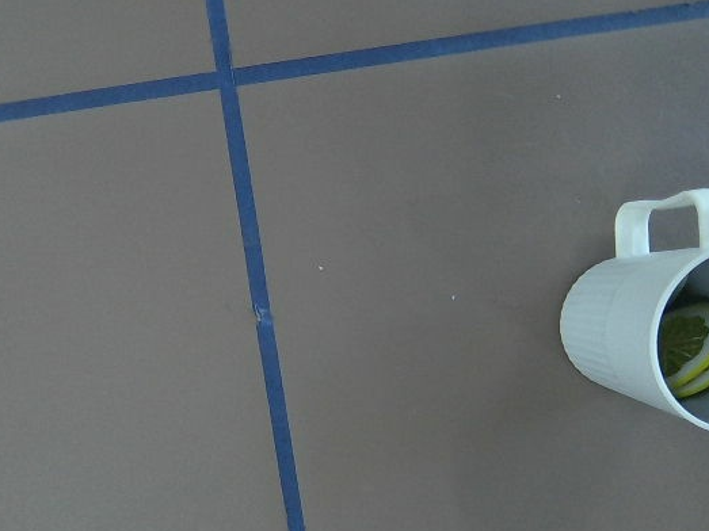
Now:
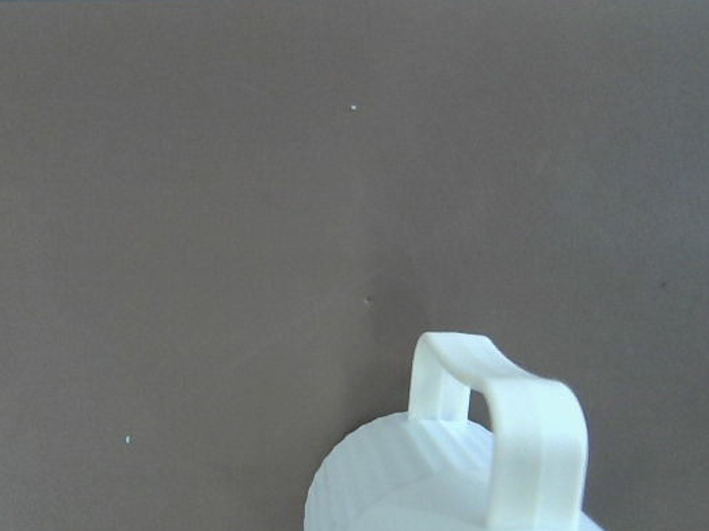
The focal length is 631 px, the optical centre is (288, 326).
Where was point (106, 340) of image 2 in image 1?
[437, 241]
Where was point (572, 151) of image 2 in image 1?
[679, 104]
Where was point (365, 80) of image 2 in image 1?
[563, 82]
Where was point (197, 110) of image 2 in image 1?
[476, 109]
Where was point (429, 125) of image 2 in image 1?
[600, 101]
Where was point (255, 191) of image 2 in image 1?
[511, 148]
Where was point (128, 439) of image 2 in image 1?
[453, 297]
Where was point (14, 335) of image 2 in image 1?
[386, 245]
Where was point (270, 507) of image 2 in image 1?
[538, 329]
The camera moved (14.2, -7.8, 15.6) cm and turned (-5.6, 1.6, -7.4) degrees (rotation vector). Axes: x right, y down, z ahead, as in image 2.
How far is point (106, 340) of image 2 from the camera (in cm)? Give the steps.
Same point in image 1: (437, 241)
Lens distortion: small
Corrected for the turn = (437, 241) rotated by (5.6, -1.6, 7.4) degrees = (435, 197)
Disparity in x = 435 - 106 = 329 px
Pixels from centre = 435 - 288 = 147 px
Depth = (focal length * move right - pixels from centre * move ahead) / disparity = (631 * 14.2 - 147 * 15.6) / 329 = (8960.2 - 2293.2) / 329 = 6667 / 329 = 20.3 cm
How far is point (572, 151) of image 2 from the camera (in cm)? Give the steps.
Same point in image 1: (679, 104)
Lens distortion: small
Corrected for the turn = (679, 104) rotated by (5.6, -1.6, 7.4) degrees = (698, 90)
Disparity in x = 698 - 572 = 126 px
Pixels from centre = 698 - 288 = 410 px
Depth = (focal length * move right - pixels from centre * move ahead) / disparity = (631 * 14.2 - 410 * 15.6) / 126 = (8960.2 - 6396) / 126 = 2564.2 / 126 = 20.4 cm
